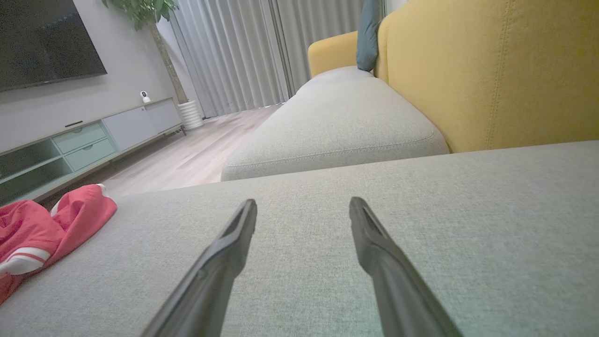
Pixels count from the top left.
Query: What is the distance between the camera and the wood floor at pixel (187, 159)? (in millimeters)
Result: about 1971mm
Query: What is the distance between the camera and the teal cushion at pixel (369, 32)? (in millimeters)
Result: about 1448mm
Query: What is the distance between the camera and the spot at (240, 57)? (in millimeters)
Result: about 3439mm
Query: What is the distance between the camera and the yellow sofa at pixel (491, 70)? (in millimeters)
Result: about 363mm
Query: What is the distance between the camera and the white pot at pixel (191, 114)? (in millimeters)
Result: about 3196mm
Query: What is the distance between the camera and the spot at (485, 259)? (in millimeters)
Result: about 151mm
